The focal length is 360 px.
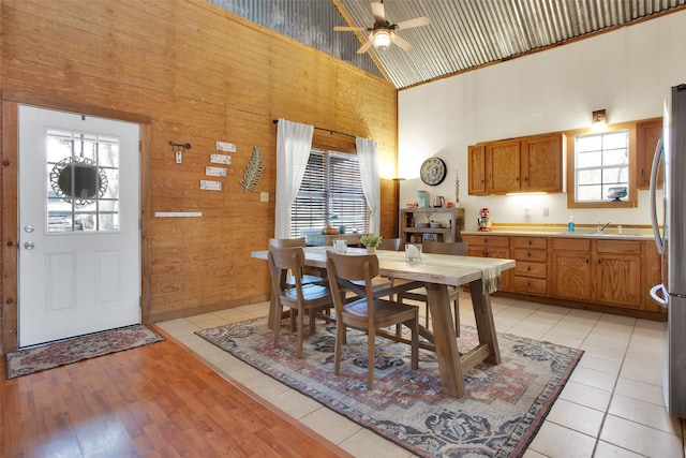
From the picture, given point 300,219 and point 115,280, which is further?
point 300,219

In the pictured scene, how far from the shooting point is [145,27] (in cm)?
372

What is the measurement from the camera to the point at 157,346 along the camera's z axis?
3.19 meters

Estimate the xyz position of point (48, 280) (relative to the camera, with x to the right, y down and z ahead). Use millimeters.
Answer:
(-2623, 459, 3197)

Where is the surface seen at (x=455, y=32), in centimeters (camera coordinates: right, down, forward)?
(172, -301, 551)

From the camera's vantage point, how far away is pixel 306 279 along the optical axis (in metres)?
4.05

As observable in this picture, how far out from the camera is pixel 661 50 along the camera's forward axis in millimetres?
4328

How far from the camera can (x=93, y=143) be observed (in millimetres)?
3438

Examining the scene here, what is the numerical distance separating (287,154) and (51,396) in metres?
3.53

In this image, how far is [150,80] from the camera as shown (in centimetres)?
376

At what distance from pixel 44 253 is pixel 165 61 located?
226cm

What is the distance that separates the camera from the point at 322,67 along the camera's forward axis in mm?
5500

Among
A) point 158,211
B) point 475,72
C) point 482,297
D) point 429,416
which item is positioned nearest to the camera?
point 429,416

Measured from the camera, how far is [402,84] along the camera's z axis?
22.2 ft

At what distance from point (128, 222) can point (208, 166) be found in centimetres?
107

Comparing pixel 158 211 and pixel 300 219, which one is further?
pixel 300 219

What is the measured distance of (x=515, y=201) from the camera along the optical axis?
215 inches

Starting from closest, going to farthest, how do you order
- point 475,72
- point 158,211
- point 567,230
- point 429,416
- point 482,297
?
point 429,416 < point 482,297 < point 158,211 < point 567,230 < point 475,72

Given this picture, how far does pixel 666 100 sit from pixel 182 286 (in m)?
4.47

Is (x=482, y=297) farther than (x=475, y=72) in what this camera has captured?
No

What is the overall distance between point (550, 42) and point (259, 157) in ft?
14.4

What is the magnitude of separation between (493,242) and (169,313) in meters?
4.30

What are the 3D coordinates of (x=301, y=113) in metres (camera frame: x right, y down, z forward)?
(-0.60, -1.68, 5.21)
